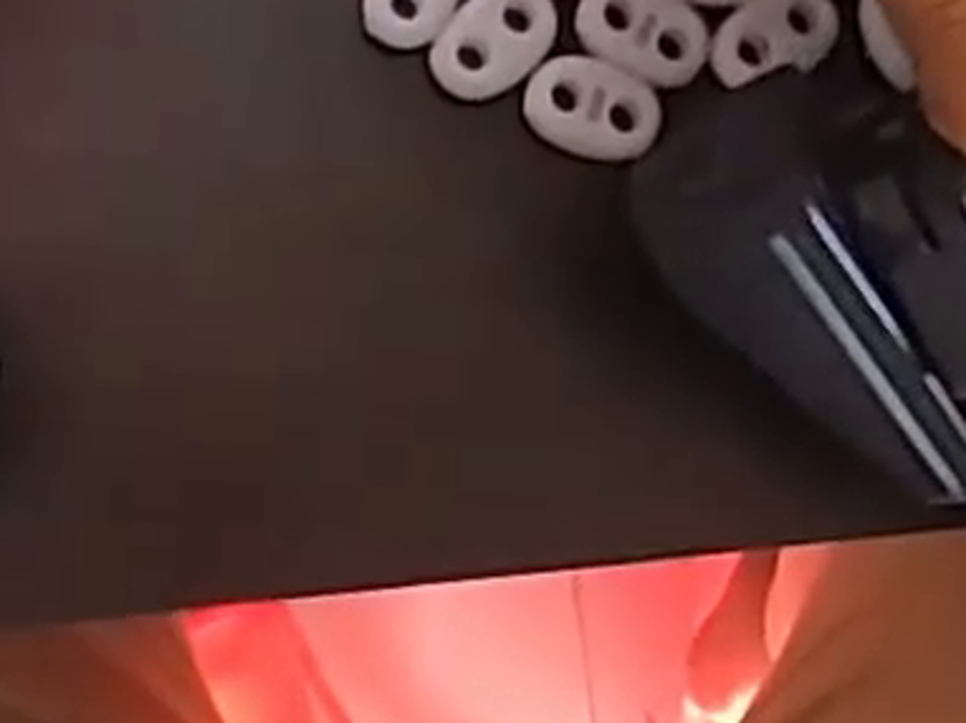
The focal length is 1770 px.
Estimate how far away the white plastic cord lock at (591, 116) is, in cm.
29.2
